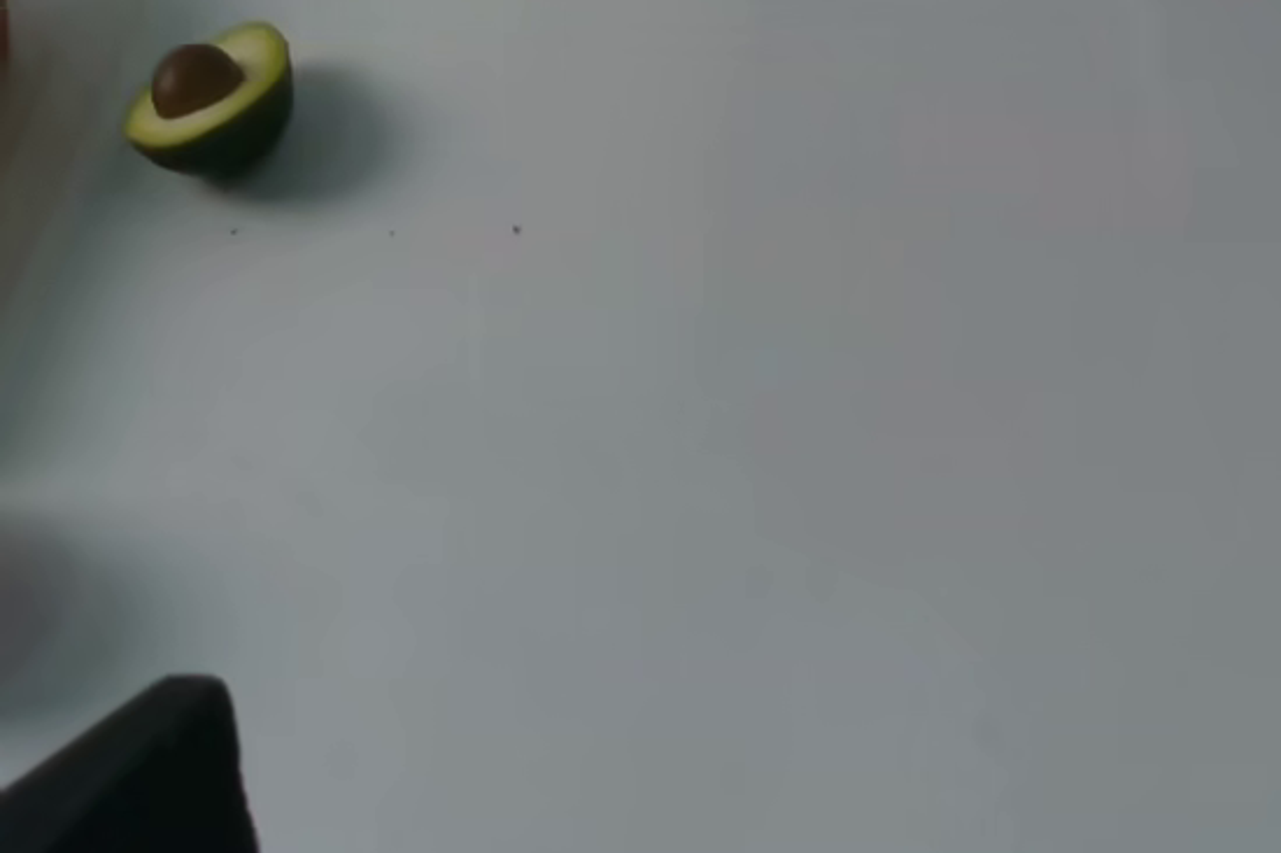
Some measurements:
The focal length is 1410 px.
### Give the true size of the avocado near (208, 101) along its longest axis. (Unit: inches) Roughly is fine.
approx. 3 in

